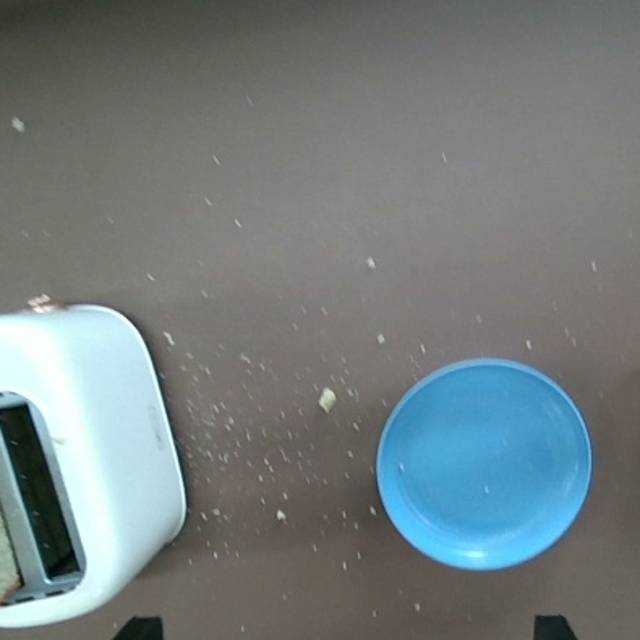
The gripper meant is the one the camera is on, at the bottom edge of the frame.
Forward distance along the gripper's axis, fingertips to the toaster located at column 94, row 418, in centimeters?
About 28.1 cm.
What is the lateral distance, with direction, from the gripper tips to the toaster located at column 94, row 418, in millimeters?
Left by 200 mm.
